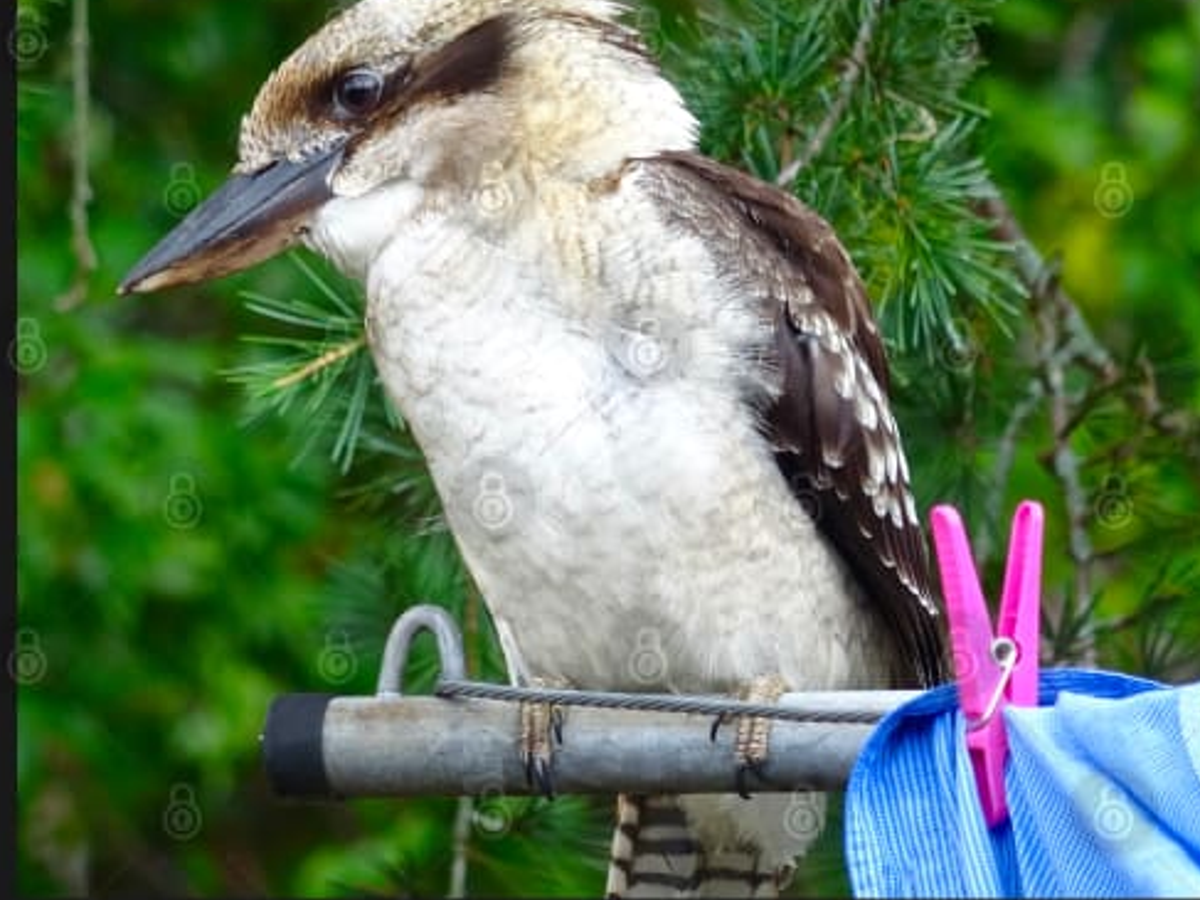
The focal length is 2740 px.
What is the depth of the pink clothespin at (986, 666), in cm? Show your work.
Opposite edges: (1031, 501), (990, 828)
True span ≈ 21.4 cm
Span in the image = √((1031 - 990)² + (828 - 501)²) = 330 px
Distance = focal length · true span / span in the image = 2740 · 21.4 / 330 = 177.7 cm
